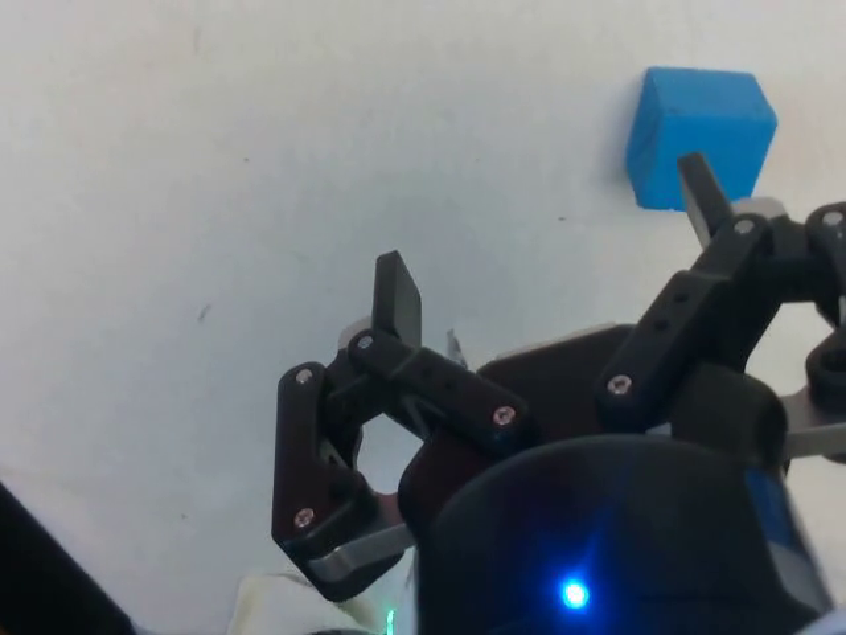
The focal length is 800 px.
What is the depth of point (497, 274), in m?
0.46
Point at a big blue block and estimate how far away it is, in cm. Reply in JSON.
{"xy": [715, 113], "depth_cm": 33.8}
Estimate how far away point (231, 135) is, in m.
0.41
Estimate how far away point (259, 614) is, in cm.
69.5
